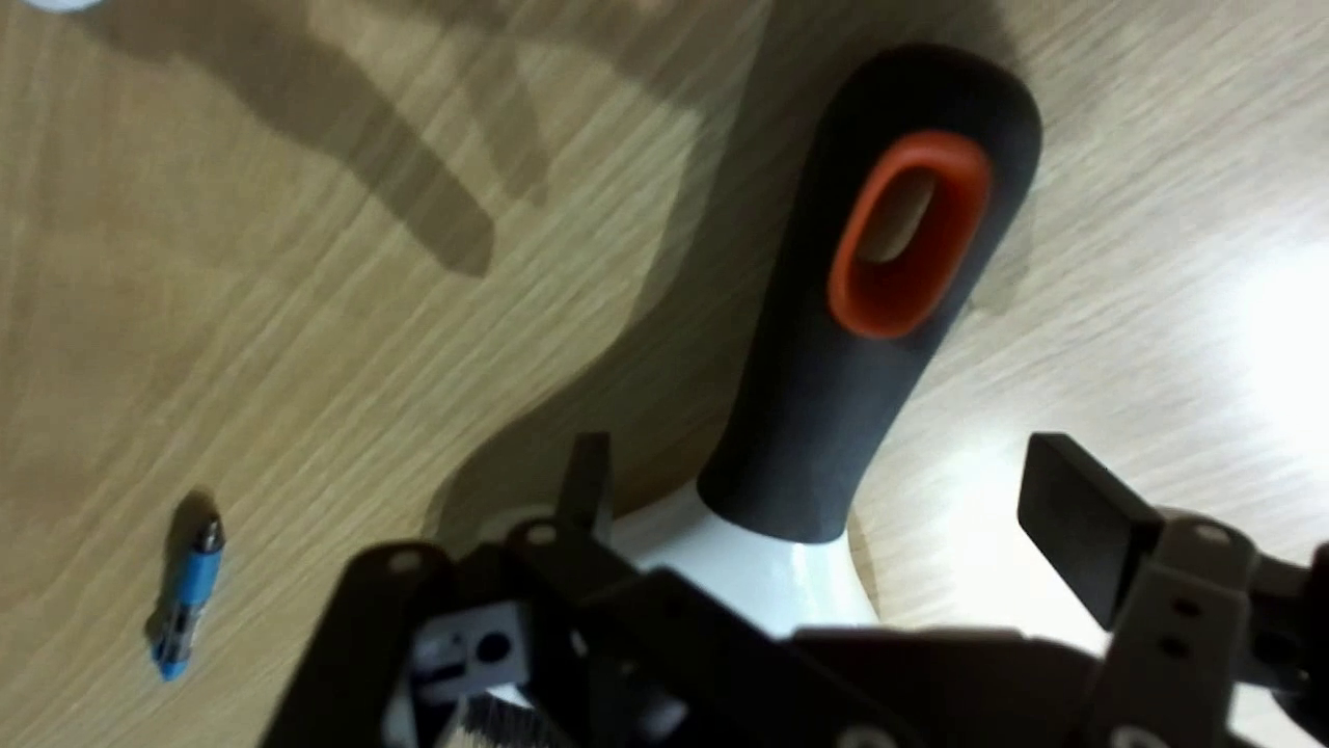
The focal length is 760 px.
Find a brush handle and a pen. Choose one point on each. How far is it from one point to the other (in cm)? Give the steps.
Brush handle: at (842, 351), depth: about 14.4 cm
Pen: at (172, 647), depth: about 30.5 cm
Difference across the image: about 25.8 cm
Depth difference = 30.5 - 14.4 = 16.1 cm
Distance = sqrt(difference across the image^2 + depth difference^2) = sqrt(25.8^2 + 16.1^2) = 30.4 cm
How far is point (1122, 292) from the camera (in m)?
0.162
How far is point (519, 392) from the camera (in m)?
0.205
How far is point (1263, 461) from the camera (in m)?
0.182
